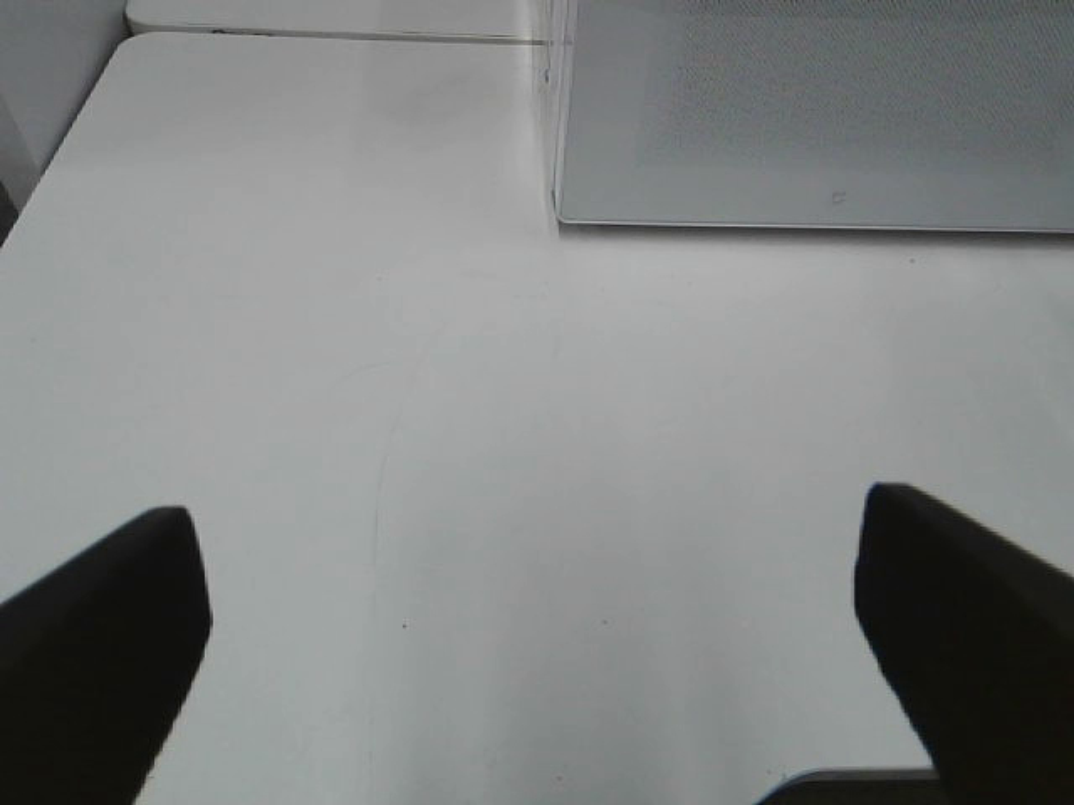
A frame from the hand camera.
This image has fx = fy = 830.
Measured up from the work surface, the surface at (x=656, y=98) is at ten centimetres.
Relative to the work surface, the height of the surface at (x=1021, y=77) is twelve centimetres.
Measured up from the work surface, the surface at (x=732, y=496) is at zero centimetres.
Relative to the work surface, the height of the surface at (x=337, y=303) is zero centimetres.
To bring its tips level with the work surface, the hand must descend twenty-five centimetres.
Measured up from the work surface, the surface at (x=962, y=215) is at two centimetres.
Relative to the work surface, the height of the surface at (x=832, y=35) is fourteen centimetres.
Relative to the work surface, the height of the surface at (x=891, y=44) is fourteen centimetres.
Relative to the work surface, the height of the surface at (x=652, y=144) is seven centimetres.
